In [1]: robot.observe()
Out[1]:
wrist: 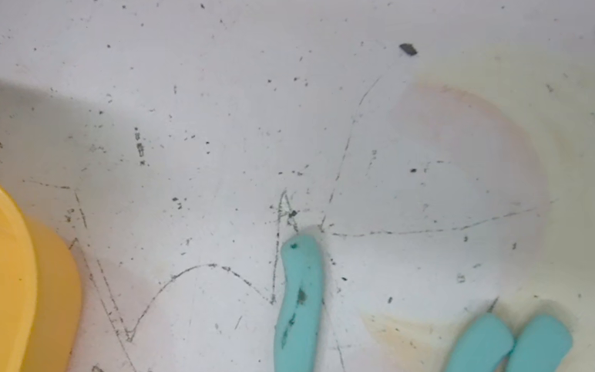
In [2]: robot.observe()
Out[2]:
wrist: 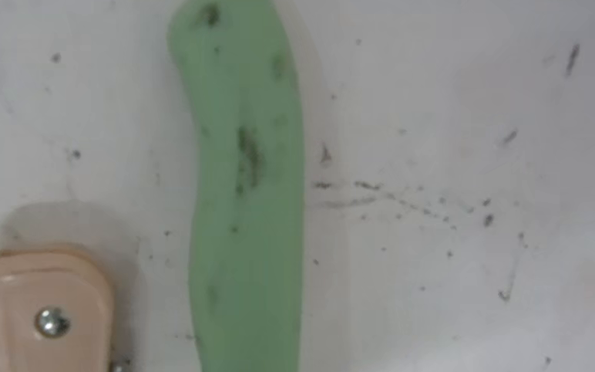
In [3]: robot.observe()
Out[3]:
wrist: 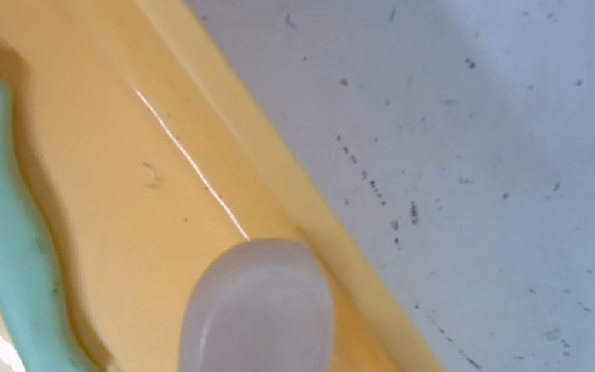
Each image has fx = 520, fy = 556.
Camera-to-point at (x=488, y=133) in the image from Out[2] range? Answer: The depth is 0.106 m.
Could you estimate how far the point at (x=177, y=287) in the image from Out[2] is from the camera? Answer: The point at (x=177, y=287) in the image from Out[2] sits about 0.096 m away.
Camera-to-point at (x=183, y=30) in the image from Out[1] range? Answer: 0.276 m.
